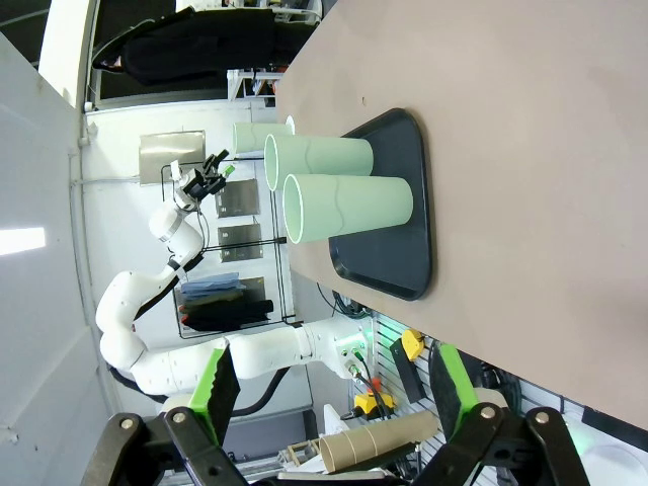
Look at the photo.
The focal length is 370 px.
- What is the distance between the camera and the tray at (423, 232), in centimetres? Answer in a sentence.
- Seen from the camera, the tray at (423, 232) lies at a depth of 46.2 centimetres.
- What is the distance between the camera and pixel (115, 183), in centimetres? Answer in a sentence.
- Seen from the camera, pixel (115, 183) lies at a depth of 361.5 centimetres.
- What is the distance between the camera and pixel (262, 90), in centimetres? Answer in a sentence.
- Seen from the camera, pixel (262, 90) lies at a depth of 363.4 centimetres.
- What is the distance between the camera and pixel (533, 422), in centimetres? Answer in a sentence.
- Seen from the camera, pixel (533, 422) lies at a depth of 9.0 centimetres.
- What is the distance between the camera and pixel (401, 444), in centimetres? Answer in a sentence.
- Seen from the camera, pixel (401, 444) lies at a depth of 67.2 centimetres.
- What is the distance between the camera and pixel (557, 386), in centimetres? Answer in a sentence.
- Seen from the camera, pixel (557, 386) lies at a depth of 27.9 centimetres.
